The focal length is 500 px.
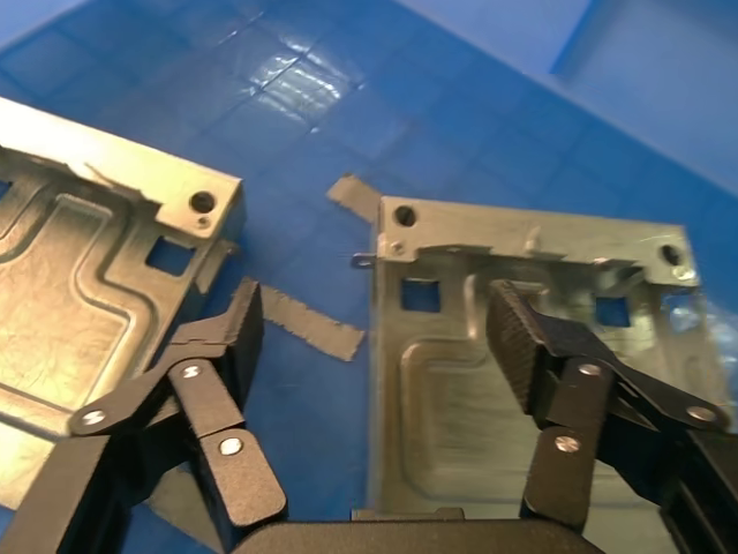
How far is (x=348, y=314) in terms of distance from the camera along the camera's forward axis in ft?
0.734

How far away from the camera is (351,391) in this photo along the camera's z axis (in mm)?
211

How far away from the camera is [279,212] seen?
0.239 metres

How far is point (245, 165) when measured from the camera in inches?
9.73

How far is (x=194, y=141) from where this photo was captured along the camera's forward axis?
0.809 ft

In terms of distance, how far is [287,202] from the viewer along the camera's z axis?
24.2cm
